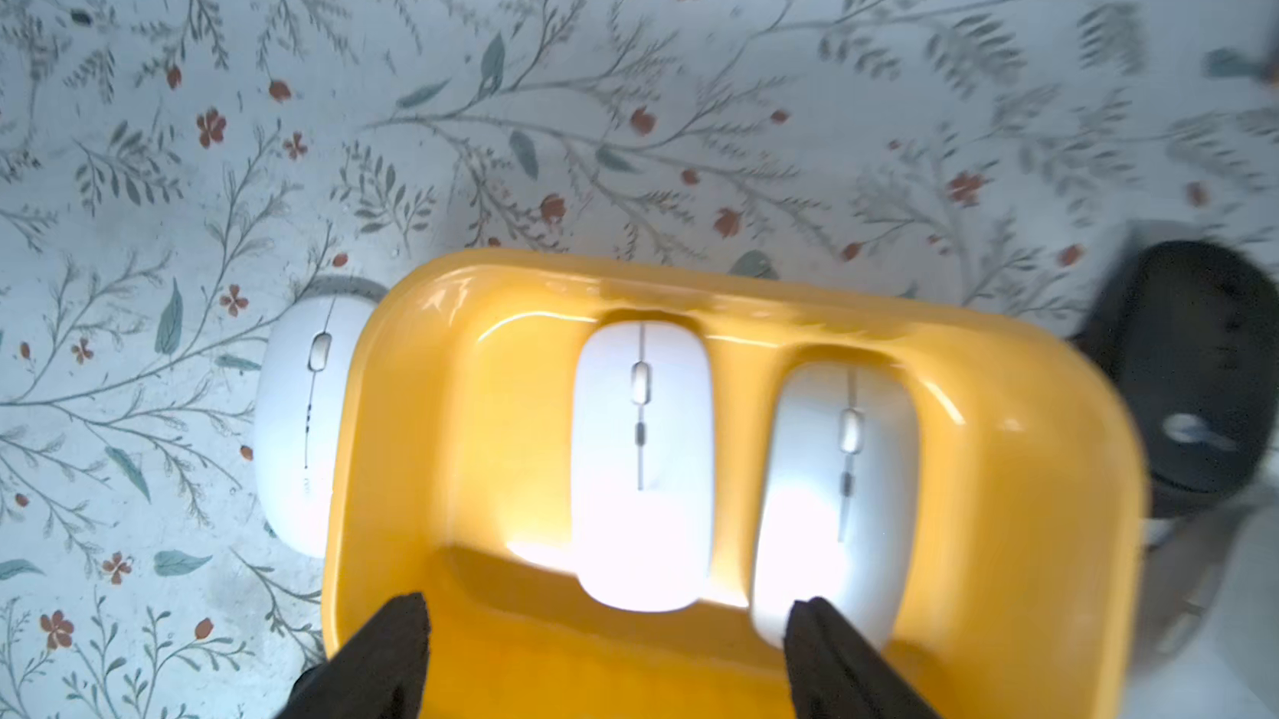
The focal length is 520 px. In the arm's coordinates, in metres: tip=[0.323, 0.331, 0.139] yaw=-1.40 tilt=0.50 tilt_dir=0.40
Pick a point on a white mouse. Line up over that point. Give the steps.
White mouse: at (639, 468)
Spot straight below the gripper: (651, 476)
Offset right in the picture ≈ -0.005 m
Offset up in the picture ≈ 0.003 m
Picture right, in the arm's axes = (cos(yaw), sin(yaw)) = (cos(-1.40), sin(-1.40)) = (0.170, -0.985)
Picture up, in the arm's axes = (-sin(yaw), cos(yaw)) = (0.985, 0.170)
Move = offset right * picture right + offset up * picture up = -0.005 * (0.170, -0.985) + 0.003 * (0.985, 0.170) = (0.002, 0.005) m
New position = tip + move = (0.323, 0.331) + (0.002, 0.005) = (0.325, 0.336) m
Length of the move = sqrt(0.002^2 + 0.005^2) = 0.005 m
Lined up to begin with (within 0.02 m)? 0.005 < 0.02, so yes
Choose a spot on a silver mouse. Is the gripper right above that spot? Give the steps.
Silver mouse: at (835, 492)
Spot straight below the gripper: (651, 476)
Offset right in the picture ≈ 0.069 m
Offset up in the picture ≈ -0.004 m
Picture right, in the arm's axes = (cos(yaw), sin(yaw)) = (cos(-1.40), sin(-1.40)) = (0.170, -0.985)
Picture up, in the arm's axes = (-sin(yaw), cos(yaw)) = (0.985, 0.170)
Move = offset right * picture right + offset up * picture up = 0.069 * (0.170, -0.985) + (-0.004) * (0.985, 0.170) = (0.008, -0.069) m
New position = tip + move = (0.323, 0.331) + (0.008, -0.069) = (0.331, 0.262) m
Length of the move = sqrt(0.008^2 + (-0.069)^2) = 0.069 m
Lined up (within 0.02 m)? 0.069 >= 0.02, so no
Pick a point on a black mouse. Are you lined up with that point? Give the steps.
Black mouse: at (1197, 374)
Spot straight below the gripper: (651, 476)
Offset right in the picture ≈ 0.196 m
Offset up in the picture ≈ 0.038 m
Picture right, in the arm's axes = (cos(yaw), sin(yaw)) = (cos(-1.40), sin(-1.40)) = (0.170, -0.985)
Picture up, in the arm's axes = (-sin(yaw), cos(yaw)) = (0.985, 0.170)
Move = offset right * picture right + offset up * picture up = 0.196 * (0.170, -0.985) + 0.038 * (0.985, 0.170) = (0.071, -0.187) m
New position = tip + move = (0.323, 0.331) + (0.071, -0.187) = (0.394, 0.144) m
Length of the move = sqrt(0.071^2 + (-0.187)^2) = 0.200 m
Lined up (within 0.02 m)? 0.200 >= 0.02, so no
